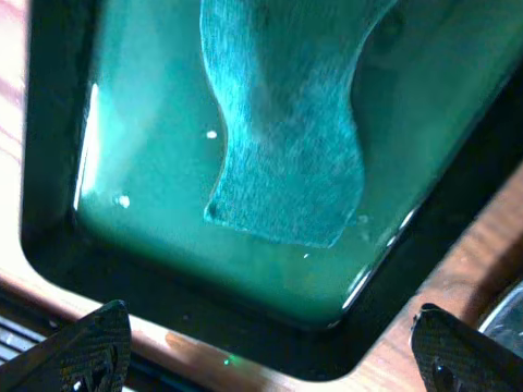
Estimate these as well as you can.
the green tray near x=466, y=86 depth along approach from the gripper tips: 9 cm
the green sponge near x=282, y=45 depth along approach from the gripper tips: 7 cm
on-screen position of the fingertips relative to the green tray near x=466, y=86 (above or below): below
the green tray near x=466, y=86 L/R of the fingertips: right
